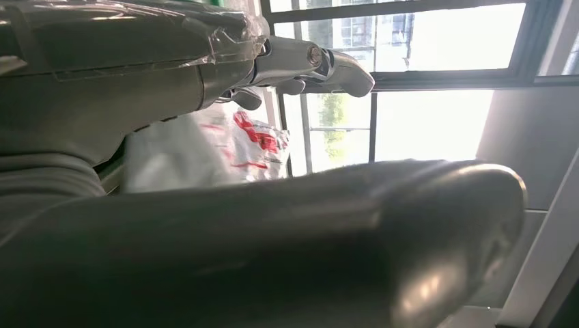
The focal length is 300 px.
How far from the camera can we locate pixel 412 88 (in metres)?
2.021

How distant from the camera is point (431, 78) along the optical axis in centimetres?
198.9

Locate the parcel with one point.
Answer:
[219, 146]
